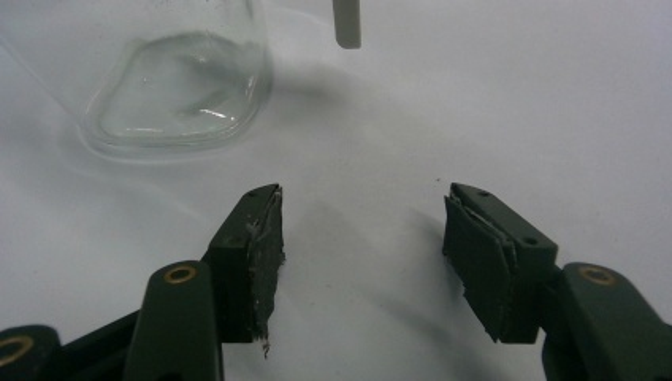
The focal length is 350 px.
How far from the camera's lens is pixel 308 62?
0.16 meters

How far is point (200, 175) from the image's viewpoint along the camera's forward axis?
0.416ft

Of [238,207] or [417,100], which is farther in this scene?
[417,100]

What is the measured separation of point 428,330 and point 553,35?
0.502 ft

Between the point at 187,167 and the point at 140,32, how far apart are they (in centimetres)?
9.4

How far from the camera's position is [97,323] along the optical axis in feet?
0.33

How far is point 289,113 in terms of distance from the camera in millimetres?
141

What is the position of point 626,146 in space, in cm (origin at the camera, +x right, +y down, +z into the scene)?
(11.1, -1.7, 12.9)

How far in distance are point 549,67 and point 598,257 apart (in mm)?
89

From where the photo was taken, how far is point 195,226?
0.12m

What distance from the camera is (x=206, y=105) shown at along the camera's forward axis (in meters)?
0.14

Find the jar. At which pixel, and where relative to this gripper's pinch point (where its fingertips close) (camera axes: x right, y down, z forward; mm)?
[178, 78], offset (-79, -59, 41)

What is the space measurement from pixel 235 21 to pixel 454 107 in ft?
0.39

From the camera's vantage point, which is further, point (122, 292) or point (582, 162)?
point (582, 162)

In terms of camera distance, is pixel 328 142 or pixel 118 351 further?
pixel 328 142

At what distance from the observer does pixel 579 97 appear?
14.3 cm

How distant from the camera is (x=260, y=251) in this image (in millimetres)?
71

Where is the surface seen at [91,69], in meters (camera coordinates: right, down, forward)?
(-0.113, -0.057, 0.159)
